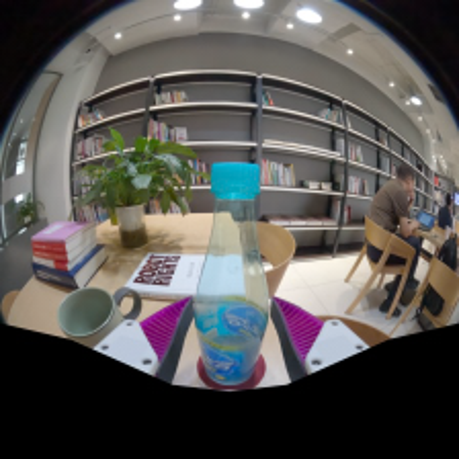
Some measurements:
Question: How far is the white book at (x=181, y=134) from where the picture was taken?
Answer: 1.575 meters

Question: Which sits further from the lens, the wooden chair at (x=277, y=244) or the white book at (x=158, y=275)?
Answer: the wooden chair

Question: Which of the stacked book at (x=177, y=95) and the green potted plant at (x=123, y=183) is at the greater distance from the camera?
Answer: the stacked book

